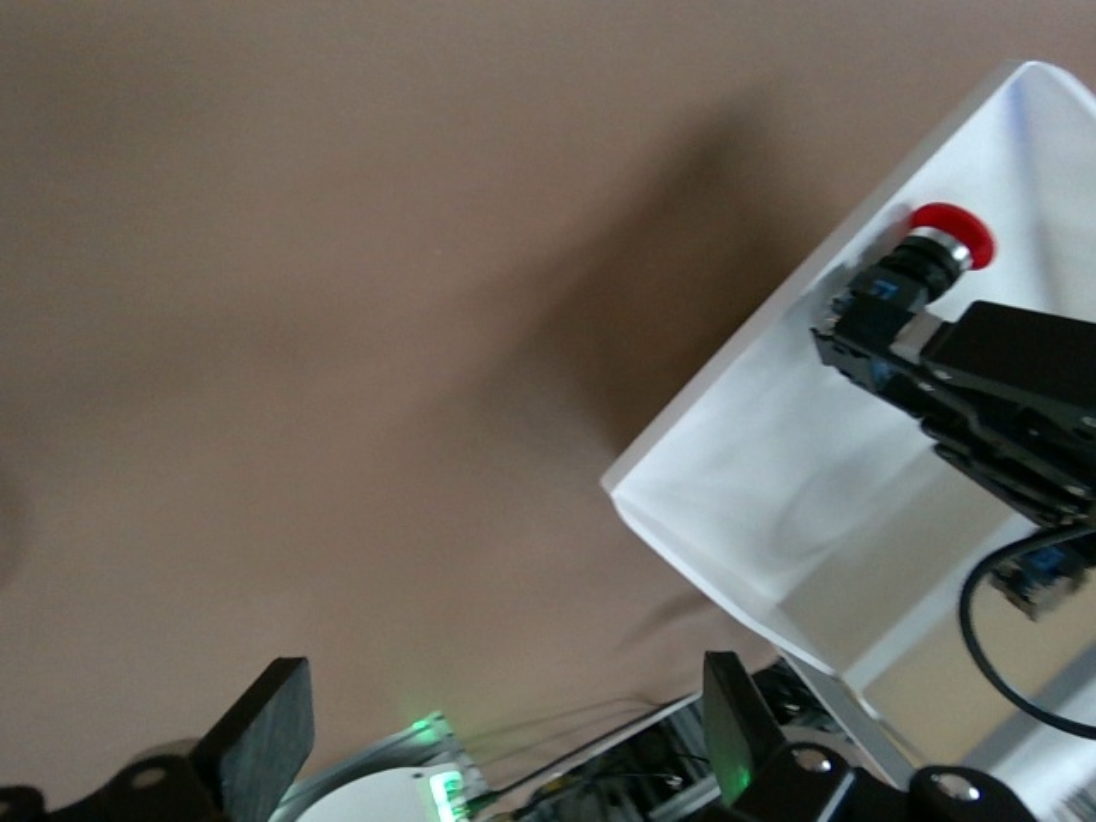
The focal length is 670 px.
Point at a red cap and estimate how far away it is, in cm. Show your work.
Position in the image: (946, 218)
Endpoints: (921, 207), (993, 254)
Span in the image = sqrt((993 - 921)^2 + (254 - 207)^2) = 86 px
True span ≈ 3.8 cm
Distance from the camera = focal length * true span / span in the image = 670 * 3.8 / 86 = 29.6 cm
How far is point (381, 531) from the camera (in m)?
0.458
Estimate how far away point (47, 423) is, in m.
0.323
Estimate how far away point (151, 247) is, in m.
0.301
